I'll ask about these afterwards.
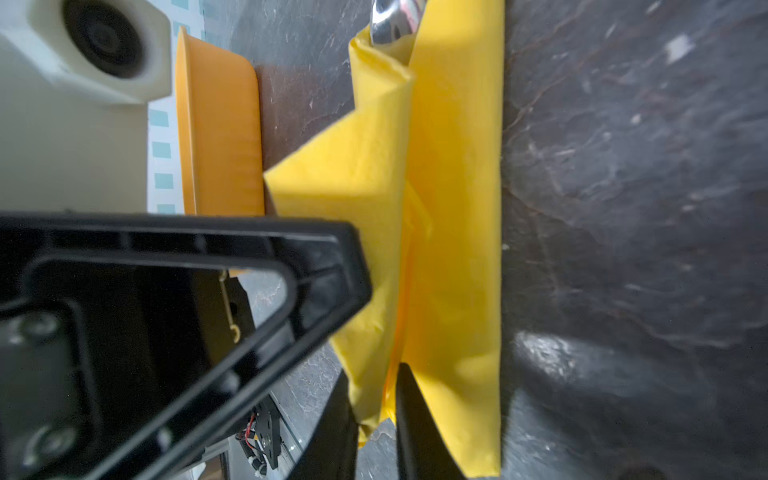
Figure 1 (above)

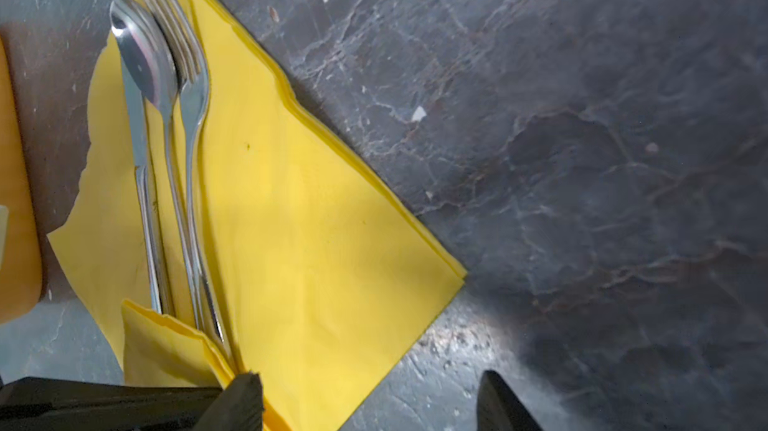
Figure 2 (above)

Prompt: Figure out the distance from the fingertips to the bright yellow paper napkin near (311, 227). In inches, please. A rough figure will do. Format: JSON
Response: {"estimate_in": 2}

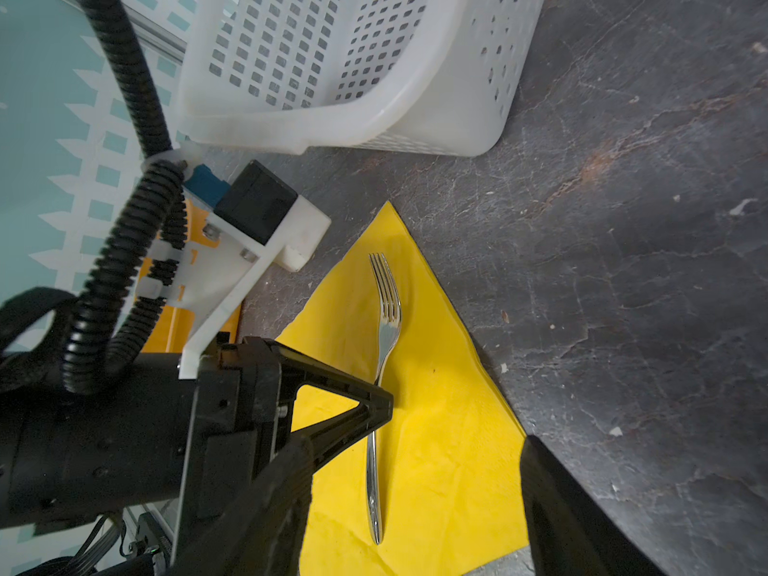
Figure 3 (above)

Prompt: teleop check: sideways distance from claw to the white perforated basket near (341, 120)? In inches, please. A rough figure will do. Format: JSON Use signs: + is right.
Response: {"right_in": -1}

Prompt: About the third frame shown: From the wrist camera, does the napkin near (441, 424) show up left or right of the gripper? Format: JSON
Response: {"estimate": "right"}

